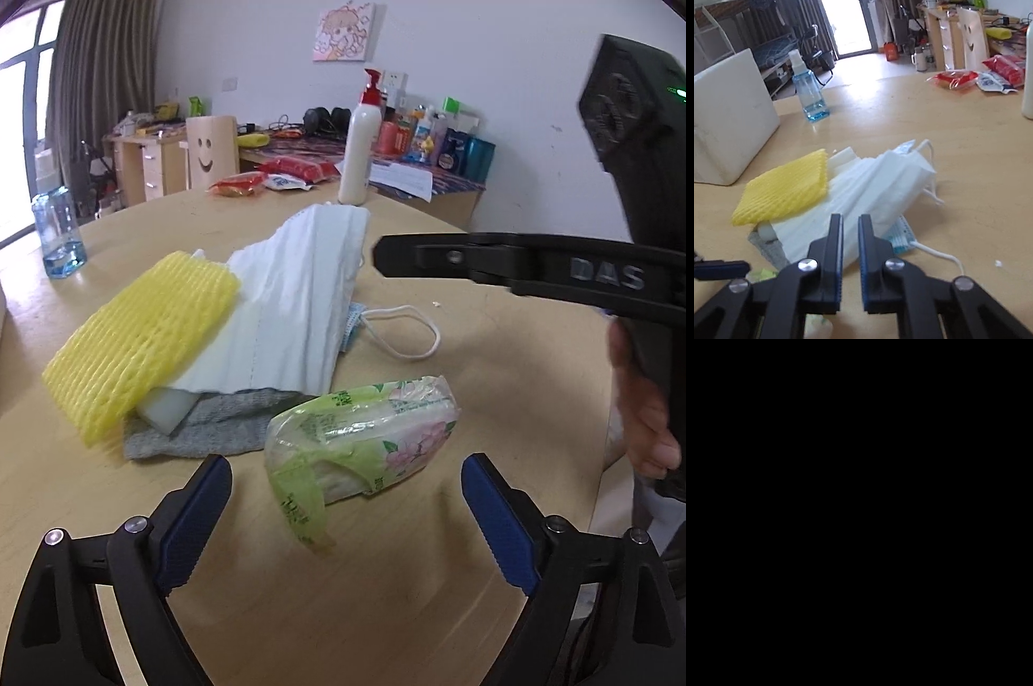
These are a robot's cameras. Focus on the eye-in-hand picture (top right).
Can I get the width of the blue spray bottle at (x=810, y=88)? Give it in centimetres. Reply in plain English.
For the blue spray bottle at (x=810, y=88), the width is 3.8 cm.
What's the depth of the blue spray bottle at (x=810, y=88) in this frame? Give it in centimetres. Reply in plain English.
Looking through the camera, the blue spray bottle at (x=810, y=88) is about 35.9 cm away.
